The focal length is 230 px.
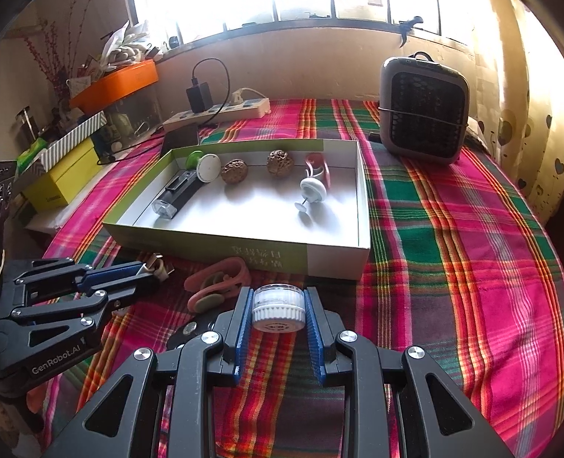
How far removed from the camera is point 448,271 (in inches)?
5.53

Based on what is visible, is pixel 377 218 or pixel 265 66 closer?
pixel 377 218

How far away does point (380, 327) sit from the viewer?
0.405 feet

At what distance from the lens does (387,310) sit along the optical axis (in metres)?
0.130

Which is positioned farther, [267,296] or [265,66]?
[265,66]

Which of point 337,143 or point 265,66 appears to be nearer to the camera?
point 337,143

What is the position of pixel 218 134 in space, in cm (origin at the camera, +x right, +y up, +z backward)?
(-11.3, 17.0, -37.1)

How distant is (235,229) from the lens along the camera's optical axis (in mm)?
198

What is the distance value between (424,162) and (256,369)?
29.8 cm

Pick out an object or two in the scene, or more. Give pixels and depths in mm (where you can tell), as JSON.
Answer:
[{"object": "orange box", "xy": [116, 84], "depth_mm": 350}, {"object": "yellow box", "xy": [60, 185]}, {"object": "small white round jar", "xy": [277, 308], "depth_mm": 100}]

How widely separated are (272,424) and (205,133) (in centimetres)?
45.1

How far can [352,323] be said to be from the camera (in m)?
0.129

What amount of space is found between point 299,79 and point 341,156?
39.1cm

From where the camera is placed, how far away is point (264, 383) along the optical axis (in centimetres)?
10.8

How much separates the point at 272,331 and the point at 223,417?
6.3 centimetres

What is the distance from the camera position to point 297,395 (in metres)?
0.101

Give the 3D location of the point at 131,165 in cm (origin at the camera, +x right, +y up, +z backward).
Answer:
(-29.2, 12.7, -35.9)

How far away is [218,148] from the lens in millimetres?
258
